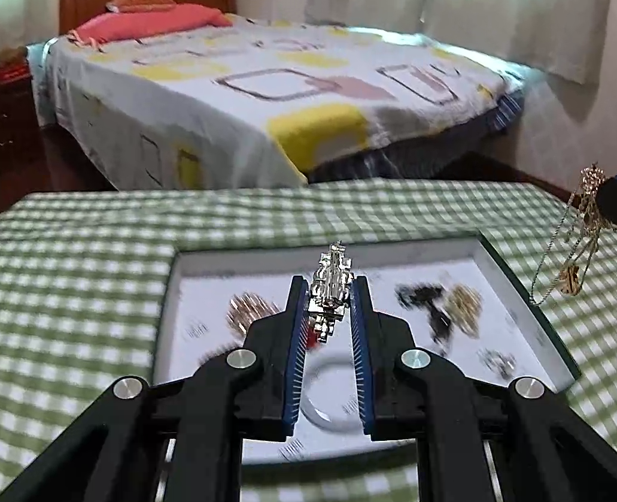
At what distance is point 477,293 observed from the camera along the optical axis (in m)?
0.359

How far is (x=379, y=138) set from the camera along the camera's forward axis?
0.683 m

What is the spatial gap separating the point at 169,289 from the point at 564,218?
601 mm

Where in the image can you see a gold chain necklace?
(572, 251)

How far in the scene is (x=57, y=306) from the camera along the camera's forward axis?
312 mm

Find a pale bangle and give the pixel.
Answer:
(330, 401)

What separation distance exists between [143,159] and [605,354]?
0.970 m

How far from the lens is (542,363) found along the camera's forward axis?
28.2cm

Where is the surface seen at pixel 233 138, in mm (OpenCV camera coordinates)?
(-122, -177, 562)

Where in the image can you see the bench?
(0, 320)

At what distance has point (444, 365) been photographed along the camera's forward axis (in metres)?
0.078

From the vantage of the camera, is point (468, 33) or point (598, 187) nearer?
point (598, 187)

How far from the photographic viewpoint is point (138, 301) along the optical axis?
1.097ft

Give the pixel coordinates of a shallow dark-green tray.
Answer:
[527, 290]

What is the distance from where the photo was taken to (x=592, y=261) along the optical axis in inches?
15.87

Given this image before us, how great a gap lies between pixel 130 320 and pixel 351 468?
22.9 centimetres

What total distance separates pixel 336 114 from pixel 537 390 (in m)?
0.597

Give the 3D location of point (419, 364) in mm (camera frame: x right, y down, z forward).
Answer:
(25, 27, 80)

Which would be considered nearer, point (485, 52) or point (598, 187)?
point (598, 187)

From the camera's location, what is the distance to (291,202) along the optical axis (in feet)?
1.663

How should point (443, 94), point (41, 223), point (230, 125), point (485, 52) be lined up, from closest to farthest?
point (41, 223)
point (230, 125)
point (443, 94)
point (485, 52)

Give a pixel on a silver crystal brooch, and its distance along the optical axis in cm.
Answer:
(330,287), 13.4 cm
